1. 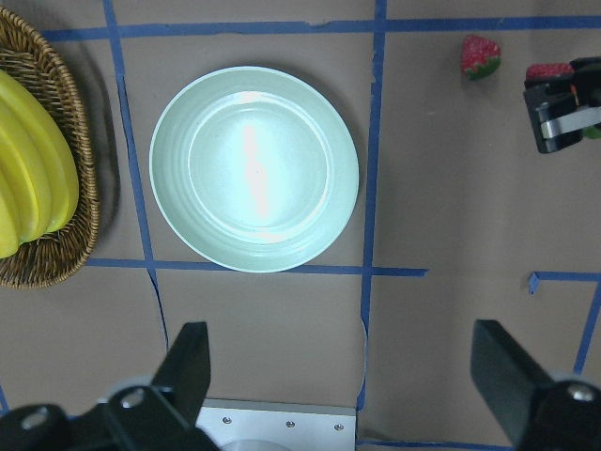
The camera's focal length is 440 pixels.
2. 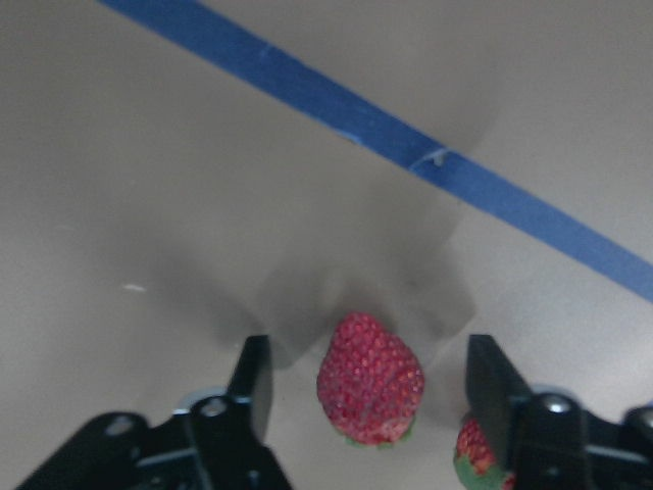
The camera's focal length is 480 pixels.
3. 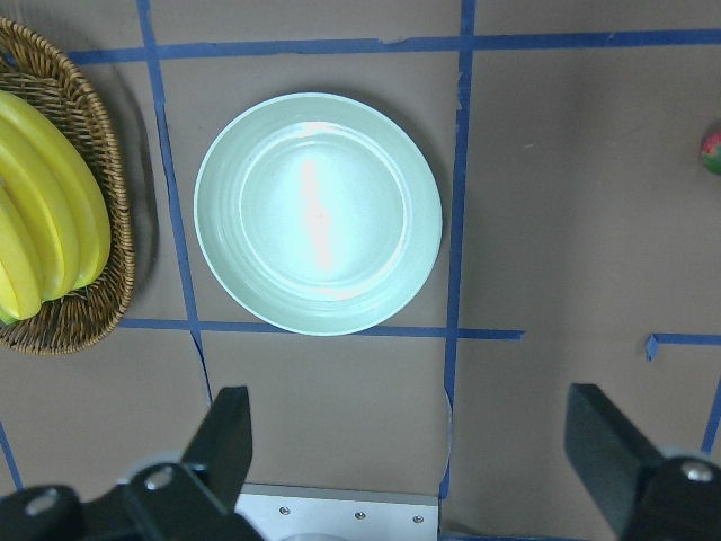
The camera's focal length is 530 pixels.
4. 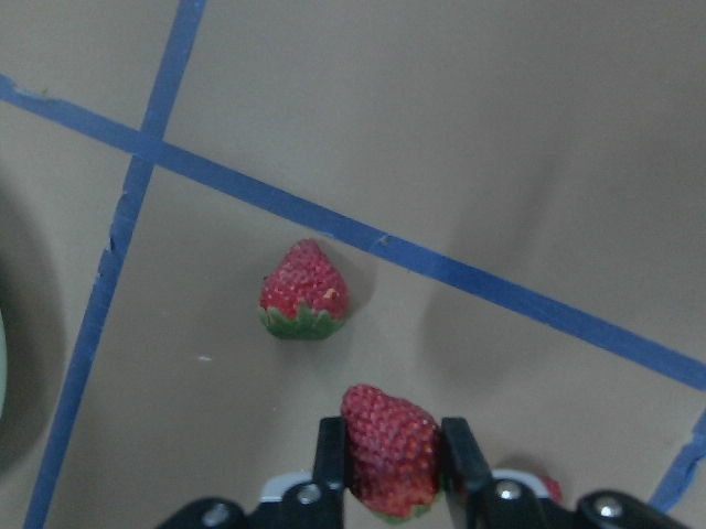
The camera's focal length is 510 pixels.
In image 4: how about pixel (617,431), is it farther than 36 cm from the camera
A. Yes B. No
B
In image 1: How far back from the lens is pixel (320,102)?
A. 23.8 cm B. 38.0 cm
B
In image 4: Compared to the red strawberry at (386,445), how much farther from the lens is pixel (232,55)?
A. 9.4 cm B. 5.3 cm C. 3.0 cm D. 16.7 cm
B
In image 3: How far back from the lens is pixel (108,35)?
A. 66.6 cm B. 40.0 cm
B
